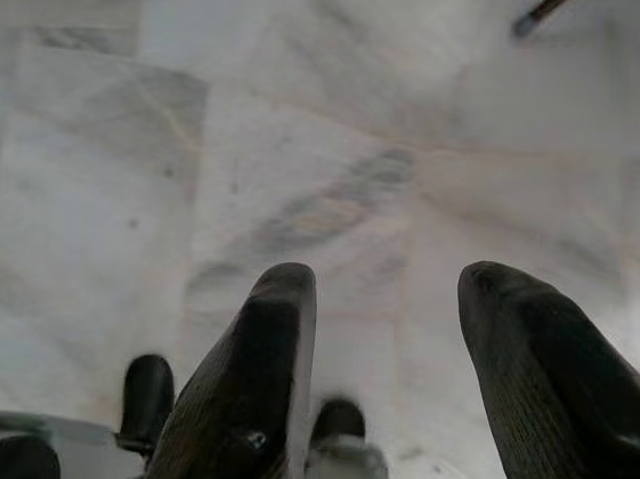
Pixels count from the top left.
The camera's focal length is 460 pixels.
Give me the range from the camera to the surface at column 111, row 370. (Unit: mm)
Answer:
654 millimetres
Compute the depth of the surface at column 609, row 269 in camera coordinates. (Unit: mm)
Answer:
647 millimetres
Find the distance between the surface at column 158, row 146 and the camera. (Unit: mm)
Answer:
687 millimetres
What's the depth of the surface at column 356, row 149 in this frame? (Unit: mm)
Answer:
675 millimetres
